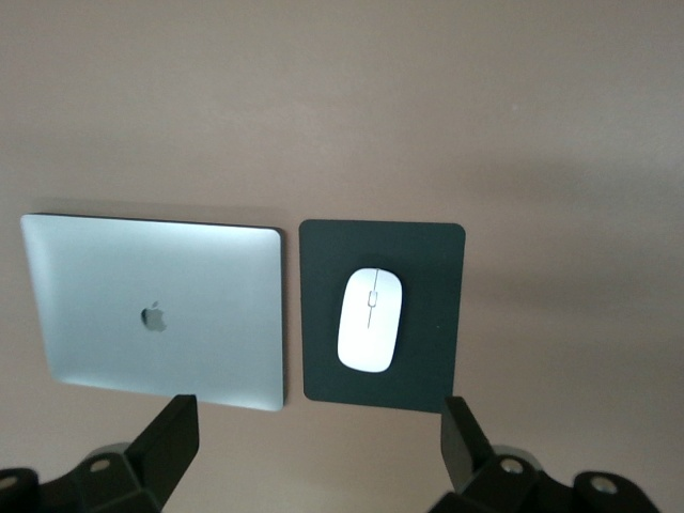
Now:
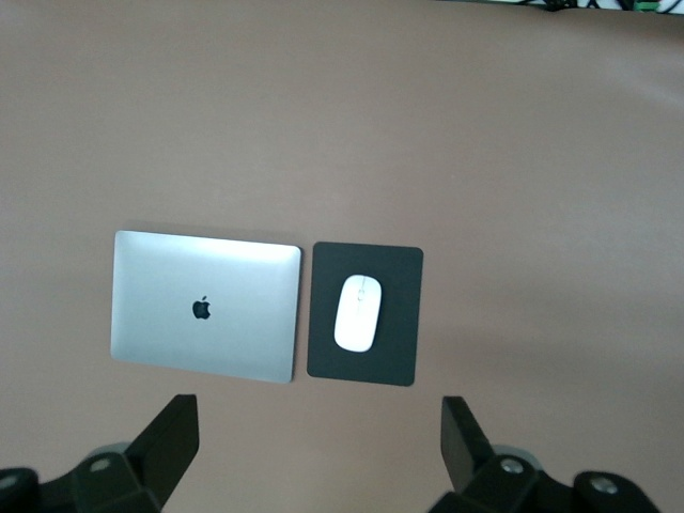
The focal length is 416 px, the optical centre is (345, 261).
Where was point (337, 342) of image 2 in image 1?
[342, 360]
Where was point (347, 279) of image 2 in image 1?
[352, 275]
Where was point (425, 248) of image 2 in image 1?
[468, 224]
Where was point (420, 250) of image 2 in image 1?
[460, 227]
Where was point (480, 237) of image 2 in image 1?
[555, 205]
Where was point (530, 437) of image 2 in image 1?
hidden
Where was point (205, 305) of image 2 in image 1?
[158, 313]
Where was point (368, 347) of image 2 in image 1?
[386, 366]
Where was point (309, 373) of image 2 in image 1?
[307, 397]
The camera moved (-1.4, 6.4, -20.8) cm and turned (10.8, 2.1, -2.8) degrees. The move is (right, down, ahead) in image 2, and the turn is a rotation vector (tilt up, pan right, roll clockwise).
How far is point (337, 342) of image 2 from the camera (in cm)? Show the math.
In image 1: (342, 360)
Lens distortion: small
With the camera's turn undone = (342, 360) rotated by (-10.8, -2.1, 2.8) degrees = (319, 447)
Shift in y = 447 - 342 = 105 px
Pixels from centre = 447 - 261 = 186 px
Depth = (focal length × move down - pixels from centre × move ahead) / shift = (416 × 6.4 - 186 × (-20.8)) / 105 = (2662.4 - (-3868.8)) / 105 = 6531.2 / 105 = 62.2 cm
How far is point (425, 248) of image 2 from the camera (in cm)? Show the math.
In image 1: (468, 224)
Lens distortion: small
With the camera's turn undone = (468, 224) rotated by (-10.8, -2.1, 2.8) degrees = (452, 308)
Shift in y = 308 - 248 = 60 px
Pixels from centre = 308 - 261 = 47 px
Depth = (focal length × move down - pixels from centre × move ahead) / shift = (416 × 6.4 - 47 × (-20.8)) / 60 = (2662.4 - (-977.6)) / 60 = 3640 / 60 = 60.7 cm
